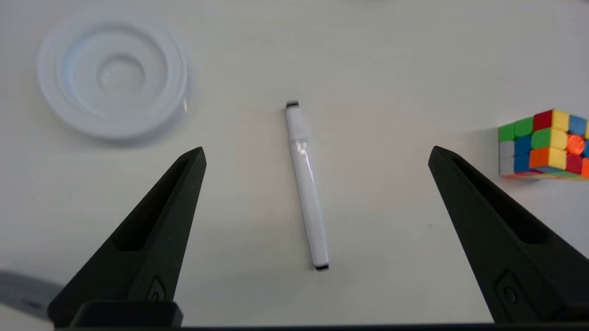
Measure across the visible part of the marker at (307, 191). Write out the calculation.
Real size ≈ 15.6 cm
Opposite edges: (294, 100), (319, 269)
Size in the image = √((319 - 294)² + (269 - 100)²) = 171 px
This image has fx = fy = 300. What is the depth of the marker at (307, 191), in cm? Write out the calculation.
Distance = focal length × real size / size in the image = 300 × 15.6 / 171 = 27.4 cm
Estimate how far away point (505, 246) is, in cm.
7.7
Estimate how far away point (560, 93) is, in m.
0.35
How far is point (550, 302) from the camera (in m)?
0.06
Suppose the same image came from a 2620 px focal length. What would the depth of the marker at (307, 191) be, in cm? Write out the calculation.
Distance = focal length × real size / size in the image = 2620 × 15.6 / 171 = 239.0 cm
